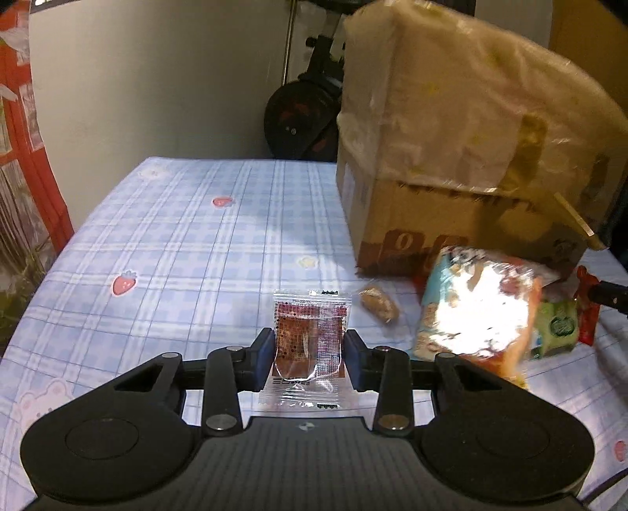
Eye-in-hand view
Looking at this photo, would you say the spot at column 218, row 31 is nearer to the camera than the spot at column 230, row 245?
Answer:
no
How much distance separates the camera from the spot at column 406, row 266, in cm? No need to be exact. Number only.
Answer:
25
Does the gap between the lens and the spot at column 235, row 41 exceed 70 cm?
Answer:
yes
Of the spot at column 188, row 198 and the spot at column 94, row 366, which one is farther from the camera?
Answer:
spot at column 188, row 198
Could you estimate how far the spot at column 466, row 160 is from the camera, in cm? No need to be exact. Number only.
Answer:
18
